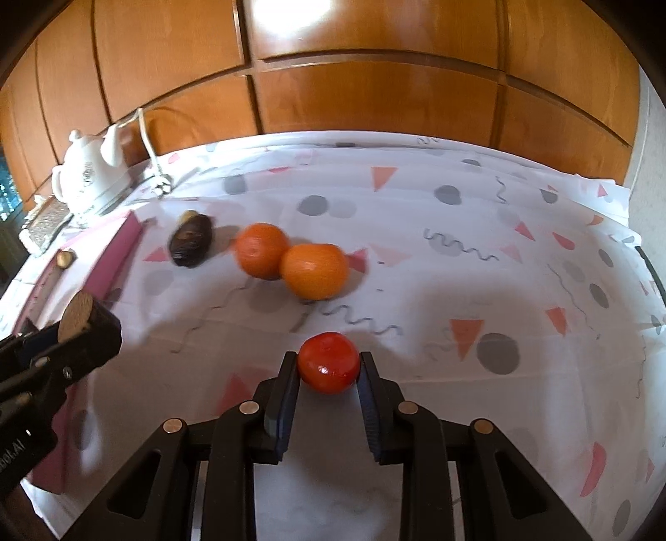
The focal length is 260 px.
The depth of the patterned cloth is 158 mm.
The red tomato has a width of 27 mm.
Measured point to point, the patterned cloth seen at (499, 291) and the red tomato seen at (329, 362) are 141 mm apart.
